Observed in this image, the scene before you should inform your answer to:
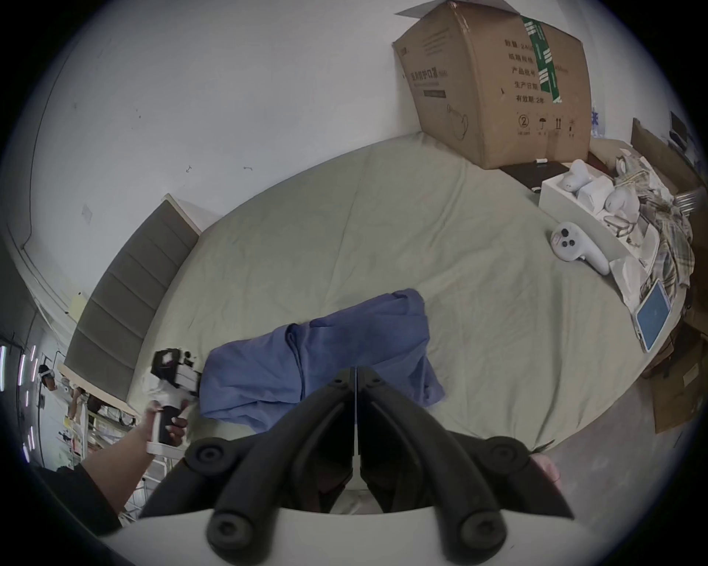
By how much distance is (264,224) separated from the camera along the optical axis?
694 millimetres

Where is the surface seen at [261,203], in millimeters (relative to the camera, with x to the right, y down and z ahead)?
(-437, -382, 889)

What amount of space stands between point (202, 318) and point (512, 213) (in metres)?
0.810

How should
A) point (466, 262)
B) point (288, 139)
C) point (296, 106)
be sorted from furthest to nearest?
point (288, 139)
point (296, 106)
point (466, 262)

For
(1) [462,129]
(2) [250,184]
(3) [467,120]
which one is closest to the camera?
(3) [467,120]

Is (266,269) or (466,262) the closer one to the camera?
(466,262)

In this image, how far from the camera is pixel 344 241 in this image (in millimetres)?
449

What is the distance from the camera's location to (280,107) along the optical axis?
727mm

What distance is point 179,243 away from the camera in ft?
3.199

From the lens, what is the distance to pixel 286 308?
38.6 cm

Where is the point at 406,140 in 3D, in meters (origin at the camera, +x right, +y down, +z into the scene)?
(0.241, -0.653, 0.793)

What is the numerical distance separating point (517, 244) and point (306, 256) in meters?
0.432

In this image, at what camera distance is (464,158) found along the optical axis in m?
0.535

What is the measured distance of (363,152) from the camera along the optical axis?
0.851 metres

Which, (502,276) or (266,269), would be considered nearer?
(502,276)

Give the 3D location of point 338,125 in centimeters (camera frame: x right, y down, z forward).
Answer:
(-7.6, -77.6, 83.4)

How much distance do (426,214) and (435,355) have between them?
0.296 m

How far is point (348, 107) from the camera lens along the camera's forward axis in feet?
2.515

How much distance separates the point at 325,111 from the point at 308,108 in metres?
0.082

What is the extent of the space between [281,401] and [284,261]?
1.059 ft

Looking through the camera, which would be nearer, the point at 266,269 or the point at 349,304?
the point at 349,304

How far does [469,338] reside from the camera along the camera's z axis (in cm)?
23.9

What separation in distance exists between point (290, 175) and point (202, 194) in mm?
593
